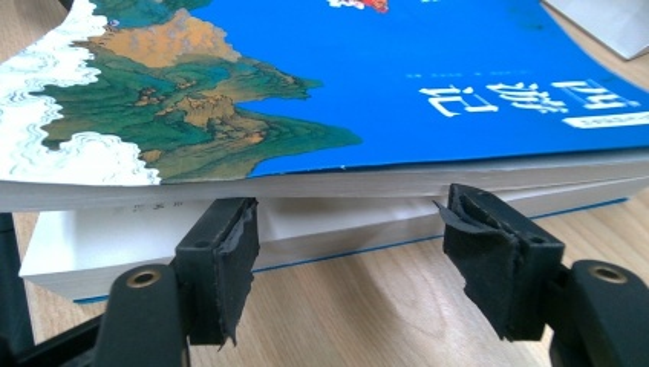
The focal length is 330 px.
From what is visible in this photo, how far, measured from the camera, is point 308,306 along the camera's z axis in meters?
0.122

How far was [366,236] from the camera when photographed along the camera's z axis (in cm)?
11.0

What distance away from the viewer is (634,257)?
145 mm

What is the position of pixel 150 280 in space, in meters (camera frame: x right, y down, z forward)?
(-0.033, 0.019, 0.064)

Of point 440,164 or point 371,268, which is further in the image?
point 371,268

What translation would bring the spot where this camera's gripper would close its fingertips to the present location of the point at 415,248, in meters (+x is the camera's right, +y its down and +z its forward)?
(0.029, 0.020, 0.025)

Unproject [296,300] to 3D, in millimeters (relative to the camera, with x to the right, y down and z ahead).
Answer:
(-10, 43, 123)

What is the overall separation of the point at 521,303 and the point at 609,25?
279mm

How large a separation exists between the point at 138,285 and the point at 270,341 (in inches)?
2.56

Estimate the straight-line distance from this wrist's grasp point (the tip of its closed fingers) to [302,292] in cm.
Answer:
4.0

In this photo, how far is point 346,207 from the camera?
4.15 inches

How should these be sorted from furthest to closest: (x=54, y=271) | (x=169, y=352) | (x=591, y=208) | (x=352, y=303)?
1. (x=591, y=208)
2. (x=352, y=303)
3. (x=54, y=271)
4. (x=169, y=352)

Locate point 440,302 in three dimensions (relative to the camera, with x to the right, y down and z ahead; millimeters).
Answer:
(45, 45, 127)

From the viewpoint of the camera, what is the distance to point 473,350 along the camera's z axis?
4.69 inches

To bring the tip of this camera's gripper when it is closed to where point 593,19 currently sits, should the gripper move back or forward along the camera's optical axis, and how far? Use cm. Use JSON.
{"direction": "forward", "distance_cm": 13.2}

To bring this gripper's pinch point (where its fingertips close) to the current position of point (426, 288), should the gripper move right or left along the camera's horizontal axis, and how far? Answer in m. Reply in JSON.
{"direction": "right", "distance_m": 0.031}

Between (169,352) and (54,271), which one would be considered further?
(54,271)

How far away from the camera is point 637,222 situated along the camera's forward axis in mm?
155

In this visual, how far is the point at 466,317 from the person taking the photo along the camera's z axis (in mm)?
125

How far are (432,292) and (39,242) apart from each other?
0.129 meters

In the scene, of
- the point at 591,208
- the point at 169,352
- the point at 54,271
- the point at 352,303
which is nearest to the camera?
the point at 169,352

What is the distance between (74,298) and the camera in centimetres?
9.9

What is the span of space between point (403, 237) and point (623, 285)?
75 millimetres

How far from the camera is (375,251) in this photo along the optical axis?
136mm

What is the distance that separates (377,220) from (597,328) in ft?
0.190

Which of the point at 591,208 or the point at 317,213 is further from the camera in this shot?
the point at 591,208

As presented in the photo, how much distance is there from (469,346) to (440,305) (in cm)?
1.7
